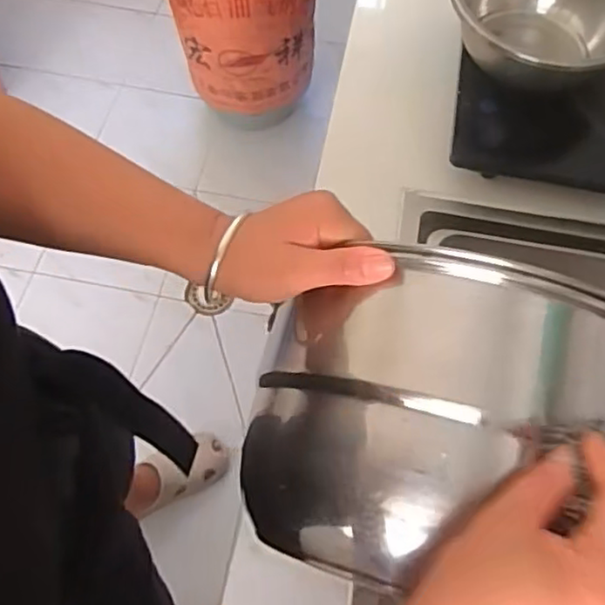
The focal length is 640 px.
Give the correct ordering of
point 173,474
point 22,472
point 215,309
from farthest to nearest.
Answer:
1. point 215,309
2. point 173,474
3. point 22,472

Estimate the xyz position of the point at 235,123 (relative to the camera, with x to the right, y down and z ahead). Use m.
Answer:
(-0.191, -0.527, 1.794)

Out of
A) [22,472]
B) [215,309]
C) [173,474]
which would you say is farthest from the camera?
[215,309]

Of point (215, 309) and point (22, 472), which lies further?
point (215, 309)

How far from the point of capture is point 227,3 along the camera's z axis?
4.160 feet

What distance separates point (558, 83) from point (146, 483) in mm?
1077

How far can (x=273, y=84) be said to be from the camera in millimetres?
1493

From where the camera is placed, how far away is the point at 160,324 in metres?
1.543

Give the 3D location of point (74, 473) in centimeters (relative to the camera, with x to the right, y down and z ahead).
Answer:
(-14.4, 10.3, 44.1)

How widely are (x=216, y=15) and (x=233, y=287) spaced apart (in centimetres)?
111.3

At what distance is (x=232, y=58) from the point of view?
55.58 inches

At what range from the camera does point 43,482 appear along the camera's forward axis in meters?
0.408

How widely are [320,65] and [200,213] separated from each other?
1.626 m

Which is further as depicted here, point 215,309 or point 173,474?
point 215,309

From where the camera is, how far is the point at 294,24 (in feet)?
4.473

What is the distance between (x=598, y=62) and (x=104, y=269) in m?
1.238

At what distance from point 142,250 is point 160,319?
116.9 centimetres

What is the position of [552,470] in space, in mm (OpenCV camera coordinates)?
(116, 74, 304)

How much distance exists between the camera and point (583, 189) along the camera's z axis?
2.224ft

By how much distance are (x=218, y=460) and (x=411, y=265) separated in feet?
3.604

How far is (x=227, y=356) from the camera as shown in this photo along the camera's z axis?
1594mm

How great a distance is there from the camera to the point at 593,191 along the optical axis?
67.5 cm

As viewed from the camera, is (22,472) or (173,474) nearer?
(22,472)
